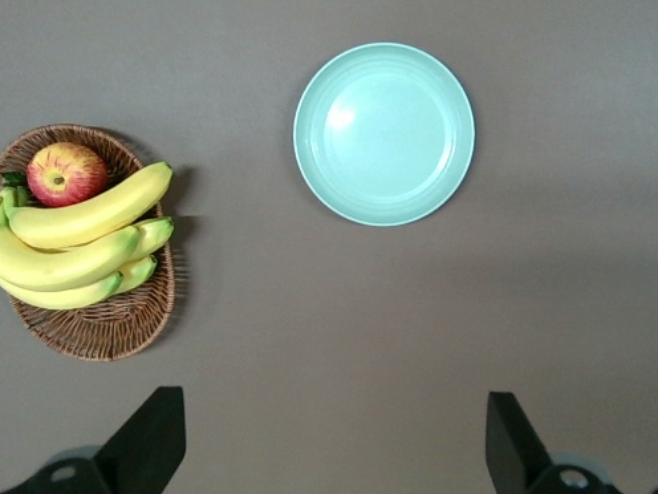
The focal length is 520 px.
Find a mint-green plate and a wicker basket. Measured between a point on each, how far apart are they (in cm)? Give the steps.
Mint-green plate: pixel (384, 134), depth ≈ 58.0 cm
Wicker basket: pixel (100, 326), depth ≈ 62.6 cm
Gap in the image plane ≈ 41.3 cm
Depth gap = 62.6 - 58.0 = 4.6 cm
Straight-line distance = sqrt(gap in the image plane^2 + depth gap^2) = sqrt(41.3^2 + 4.6^2) = 41.6 cm
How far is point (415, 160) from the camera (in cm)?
58.3
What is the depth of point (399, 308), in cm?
62.1
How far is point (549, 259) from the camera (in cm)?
60.5
